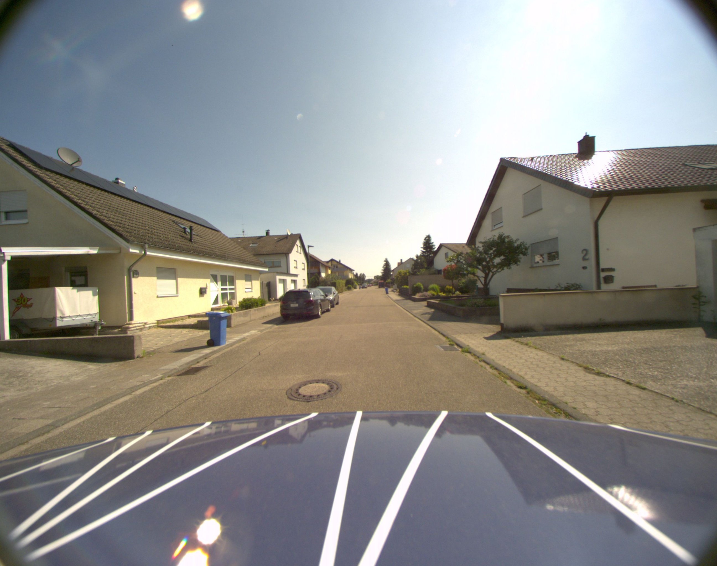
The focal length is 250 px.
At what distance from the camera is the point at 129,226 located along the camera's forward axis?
10162 mm

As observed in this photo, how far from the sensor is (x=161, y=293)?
10875 millimetres

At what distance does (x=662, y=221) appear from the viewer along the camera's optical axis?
9562 mm

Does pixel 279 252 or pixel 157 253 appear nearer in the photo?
pixel 157 253

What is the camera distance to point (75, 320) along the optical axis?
25.9ft

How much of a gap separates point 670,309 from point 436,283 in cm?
1608

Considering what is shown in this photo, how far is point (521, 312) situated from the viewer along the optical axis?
6.83 m

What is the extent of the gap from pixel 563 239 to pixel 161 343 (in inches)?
629

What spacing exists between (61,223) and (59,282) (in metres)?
2.16

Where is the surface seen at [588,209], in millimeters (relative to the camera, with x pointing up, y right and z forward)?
(2960, 8829, 9725)

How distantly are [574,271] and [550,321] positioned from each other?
5538mm

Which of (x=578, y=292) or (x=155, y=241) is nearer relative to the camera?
(x=578, y=292)

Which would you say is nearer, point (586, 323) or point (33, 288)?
point (586, 323)

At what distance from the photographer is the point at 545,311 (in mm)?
6804

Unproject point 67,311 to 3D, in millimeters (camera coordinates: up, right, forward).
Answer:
(-801, -8987, 7749)

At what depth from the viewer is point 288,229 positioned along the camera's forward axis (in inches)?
1588

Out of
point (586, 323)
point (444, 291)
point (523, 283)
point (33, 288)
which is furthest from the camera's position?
point (444, 291)

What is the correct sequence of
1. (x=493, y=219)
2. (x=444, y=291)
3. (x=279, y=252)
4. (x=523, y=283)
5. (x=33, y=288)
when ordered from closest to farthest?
(x=33, y=288)
(x=523, y=283)
(x=493, y=219)
(x=444, y=291)
(x=279, y=252)

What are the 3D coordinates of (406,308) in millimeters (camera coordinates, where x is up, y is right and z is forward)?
(-1428, 2957, 15944)

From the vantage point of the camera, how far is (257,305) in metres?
13.2

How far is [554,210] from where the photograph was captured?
11.4 meters

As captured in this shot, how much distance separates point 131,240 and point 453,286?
21.3 metres

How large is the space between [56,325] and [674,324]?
17.3 meters
